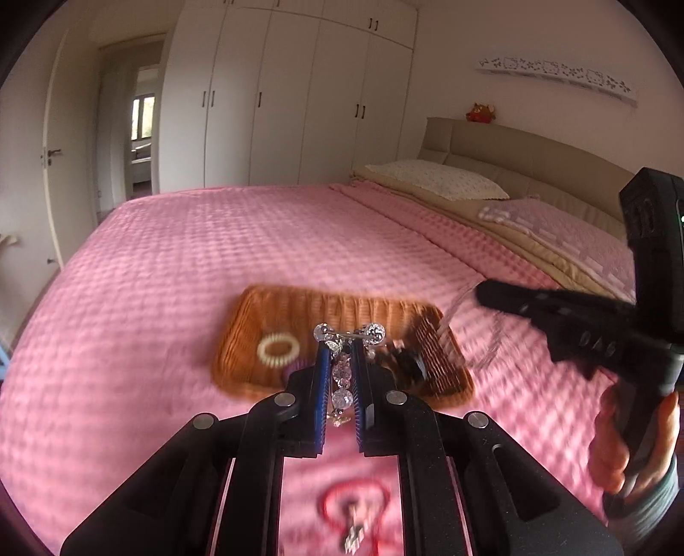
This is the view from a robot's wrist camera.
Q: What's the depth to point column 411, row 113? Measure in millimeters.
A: 1996 millimeters
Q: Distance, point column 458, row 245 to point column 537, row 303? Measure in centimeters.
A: 74.7 centimeters
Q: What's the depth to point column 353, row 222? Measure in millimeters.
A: 872 millimeters
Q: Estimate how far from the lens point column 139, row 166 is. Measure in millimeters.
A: 3022 millimeters
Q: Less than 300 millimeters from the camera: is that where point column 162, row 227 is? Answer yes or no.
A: no
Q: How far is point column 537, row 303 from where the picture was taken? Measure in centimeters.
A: 11.6 centimeters
